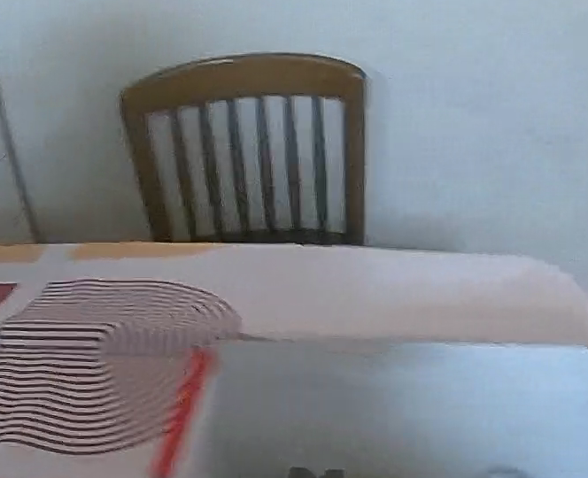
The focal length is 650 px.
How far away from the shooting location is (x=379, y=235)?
1.351 meters

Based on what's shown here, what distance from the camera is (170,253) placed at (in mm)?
645

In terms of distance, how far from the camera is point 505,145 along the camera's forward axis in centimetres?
122.3

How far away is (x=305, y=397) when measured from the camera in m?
0.354

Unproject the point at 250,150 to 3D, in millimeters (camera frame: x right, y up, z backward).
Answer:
(-85, 173, -1284)

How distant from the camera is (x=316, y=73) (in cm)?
116.0

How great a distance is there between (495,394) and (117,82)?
1101 millimetres

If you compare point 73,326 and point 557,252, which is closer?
point 73,326

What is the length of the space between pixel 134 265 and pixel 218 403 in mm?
310

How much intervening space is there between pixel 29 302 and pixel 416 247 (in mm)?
918

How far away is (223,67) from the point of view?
3.854 ft

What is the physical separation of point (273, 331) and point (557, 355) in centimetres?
24.6

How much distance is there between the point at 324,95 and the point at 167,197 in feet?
1.232

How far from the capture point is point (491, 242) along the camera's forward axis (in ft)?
4.360

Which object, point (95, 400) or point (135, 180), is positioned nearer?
point (95, 400)

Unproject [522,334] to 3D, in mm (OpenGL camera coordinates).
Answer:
(177, -71, -487)

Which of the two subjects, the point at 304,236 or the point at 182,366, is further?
the point at 304,236

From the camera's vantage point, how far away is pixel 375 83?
119.8cm

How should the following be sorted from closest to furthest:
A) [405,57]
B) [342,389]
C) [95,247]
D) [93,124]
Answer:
[342,389]
[95,247]
[405,57]
[93,124]

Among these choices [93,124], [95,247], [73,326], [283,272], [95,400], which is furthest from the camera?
[93,124]

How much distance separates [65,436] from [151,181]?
0.866 metres

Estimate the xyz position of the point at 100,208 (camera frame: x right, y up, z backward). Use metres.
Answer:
(-0.422, 0.073, -1.405)

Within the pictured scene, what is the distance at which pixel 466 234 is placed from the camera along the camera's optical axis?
1.326 meters
